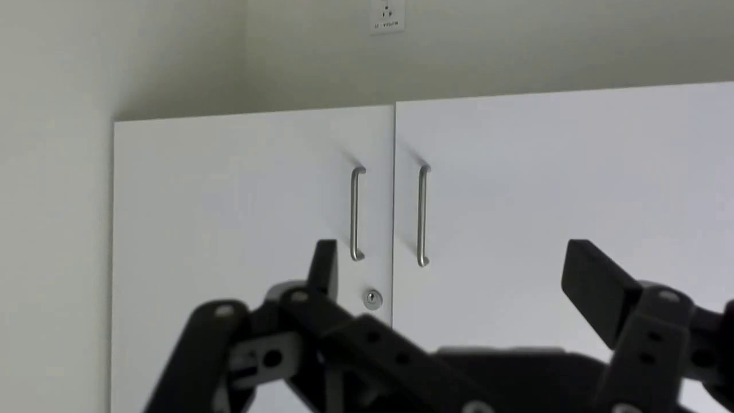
Query: Give the 3D distance separating the surface at (701,204) and the surface at (605,157). (in centimeters)
Result: 8.9 centimeters
Query: Between the surface at (296,253) and the surface at (528,226), how far is it? (in centimeters)
Result: 28.0 centimeters
Query: Can you tell me whether the surface at (701,204) or the surface at (364,229) is closer to the camera?
Result: The surface at (701,204)
Query: Distance between the surface at (517,217) and the surface at (364,229) please
(in centimeters)
Result: 17.2 centimeters
